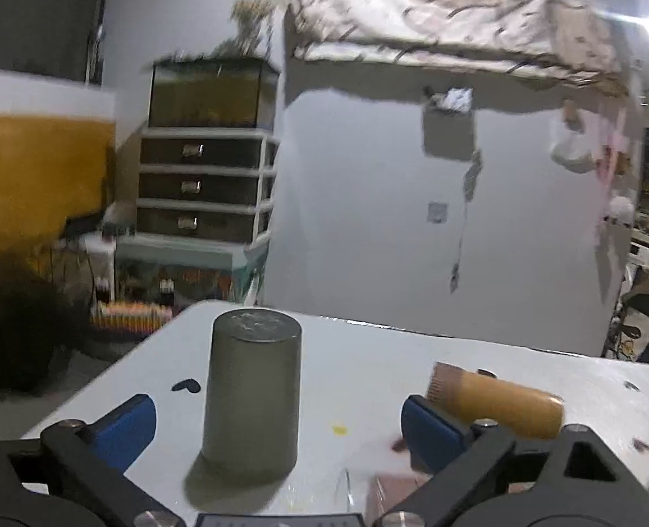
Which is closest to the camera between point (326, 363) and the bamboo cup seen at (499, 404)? the bamboo cup seen at (499, 404)
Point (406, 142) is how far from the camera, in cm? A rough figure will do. roughly 108 centimetres
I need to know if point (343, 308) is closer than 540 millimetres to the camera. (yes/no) no
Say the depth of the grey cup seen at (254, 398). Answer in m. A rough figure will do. roughly 0.26 metres
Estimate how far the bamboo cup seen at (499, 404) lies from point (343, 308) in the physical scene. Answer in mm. roughly 918 millimetres
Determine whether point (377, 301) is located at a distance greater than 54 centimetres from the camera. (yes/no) yes
